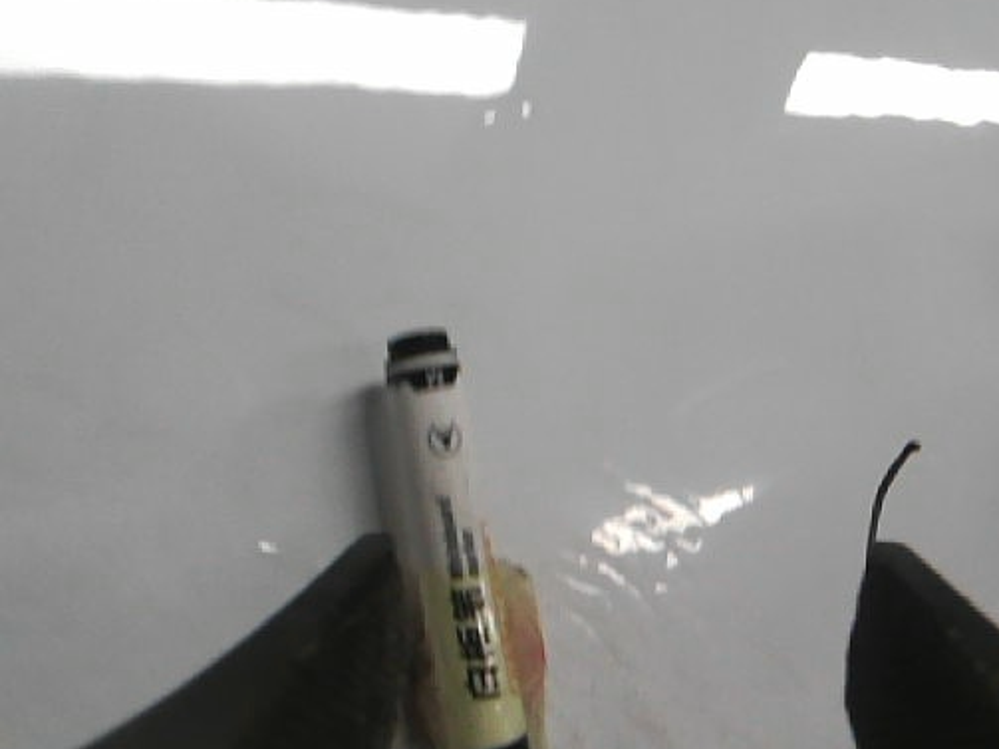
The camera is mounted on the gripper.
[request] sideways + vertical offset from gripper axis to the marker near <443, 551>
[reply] left: 0.037 m / down: 0.039 m
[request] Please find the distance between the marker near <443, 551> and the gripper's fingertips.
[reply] 0.089 m
